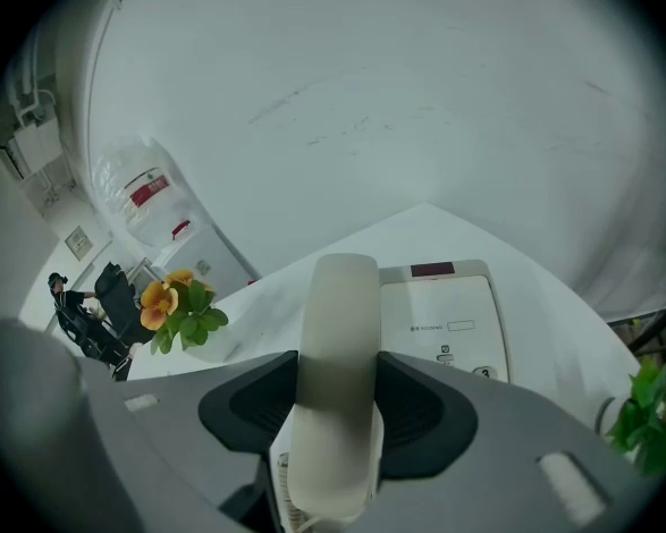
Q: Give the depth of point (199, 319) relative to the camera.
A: 0.166m
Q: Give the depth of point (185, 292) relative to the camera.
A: 0.159m
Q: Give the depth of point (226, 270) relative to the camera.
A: 0.746m
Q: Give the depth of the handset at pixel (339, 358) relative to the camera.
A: 0.090m
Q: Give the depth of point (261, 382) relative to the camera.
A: 0.061m
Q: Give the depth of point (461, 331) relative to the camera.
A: 0.108m
